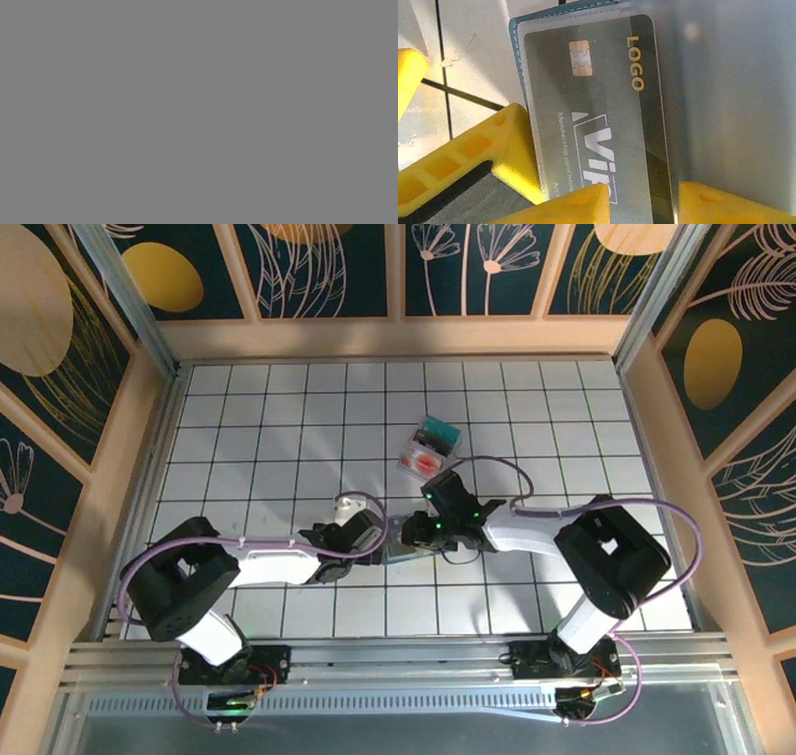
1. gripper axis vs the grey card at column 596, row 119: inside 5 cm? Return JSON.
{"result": true}
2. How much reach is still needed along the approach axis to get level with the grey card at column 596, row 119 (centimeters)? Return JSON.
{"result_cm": 1.8}
